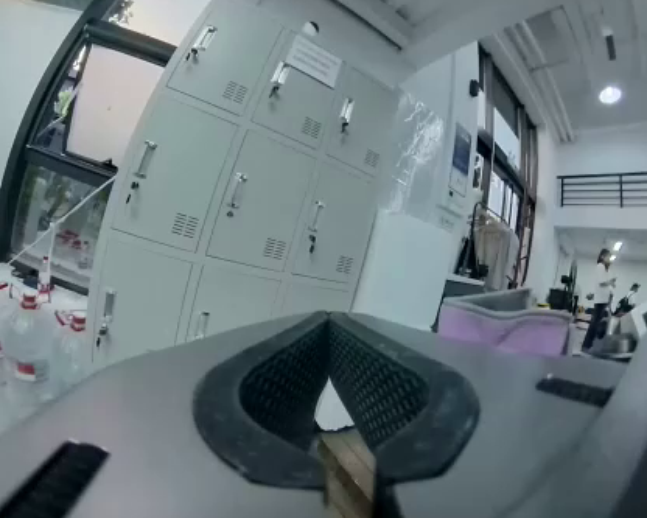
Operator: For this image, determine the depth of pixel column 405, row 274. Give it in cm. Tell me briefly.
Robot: Maybe 105.8 cm.
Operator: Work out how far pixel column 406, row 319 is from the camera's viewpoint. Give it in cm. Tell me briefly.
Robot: 111.3 cm from the camera.
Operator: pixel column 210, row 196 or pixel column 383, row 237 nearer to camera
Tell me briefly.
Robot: It's pixel column 210, row 196.
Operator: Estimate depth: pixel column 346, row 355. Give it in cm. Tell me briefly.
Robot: Maybe 10.3 cm.
